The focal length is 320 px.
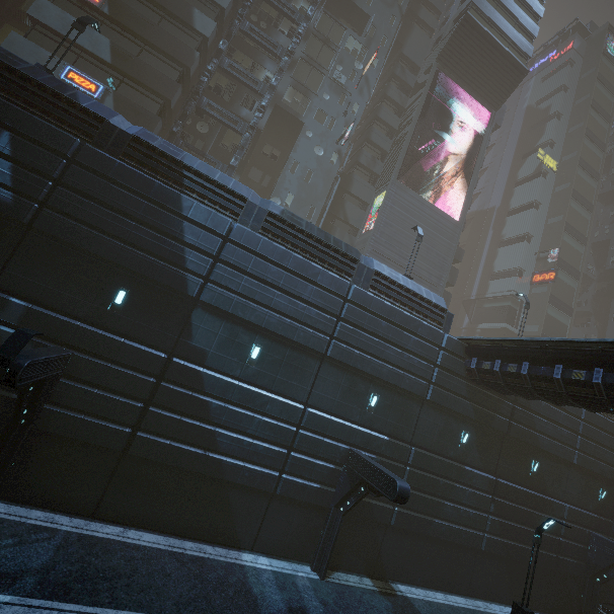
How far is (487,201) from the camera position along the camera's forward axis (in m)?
60.6

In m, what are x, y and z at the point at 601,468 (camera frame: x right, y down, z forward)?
(18.80, 10.32, 20.86)

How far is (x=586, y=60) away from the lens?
57.8m

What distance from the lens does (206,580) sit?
10.5 meters

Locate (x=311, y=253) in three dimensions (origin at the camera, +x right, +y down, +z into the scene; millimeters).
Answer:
(218, -2544, 15469)

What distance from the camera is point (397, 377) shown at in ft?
51.9

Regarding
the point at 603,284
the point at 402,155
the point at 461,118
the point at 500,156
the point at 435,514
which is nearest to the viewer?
the point at 435,514

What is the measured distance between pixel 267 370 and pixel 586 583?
23200 mm

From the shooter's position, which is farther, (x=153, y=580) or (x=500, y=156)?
(x=500, y=156)

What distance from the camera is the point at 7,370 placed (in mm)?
6915

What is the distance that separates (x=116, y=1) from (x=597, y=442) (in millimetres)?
42823

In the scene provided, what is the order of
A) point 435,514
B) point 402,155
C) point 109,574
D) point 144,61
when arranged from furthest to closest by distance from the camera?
point 402,155
point 144,61
point 435,514
point 109,574

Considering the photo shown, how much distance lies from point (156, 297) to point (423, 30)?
45.6 metres

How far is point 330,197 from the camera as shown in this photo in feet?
104

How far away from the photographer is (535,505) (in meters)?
18.5

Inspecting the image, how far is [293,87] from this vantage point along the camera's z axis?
29121 millimetres

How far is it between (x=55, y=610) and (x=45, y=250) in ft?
33.6

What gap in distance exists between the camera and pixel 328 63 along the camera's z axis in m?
30.8

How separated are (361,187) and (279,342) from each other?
24.0 m

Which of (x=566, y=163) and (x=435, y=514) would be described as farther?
(x=566, y=163)

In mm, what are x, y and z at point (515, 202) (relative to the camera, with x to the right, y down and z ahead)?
(34981, -17626, 54411)

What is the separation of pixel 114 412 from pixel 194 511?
4.79 meters
